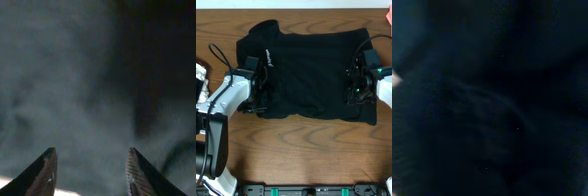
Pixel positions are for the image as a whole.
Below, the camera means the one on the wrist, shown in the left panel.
Lining up the fingers on the dark fabric at pixel [82, 81] means moving them 0.01 meters left and 0.03 meters up.
To be level with the dark fabric at pixel [82, 81], the gripper must still advance 0.05 meters.
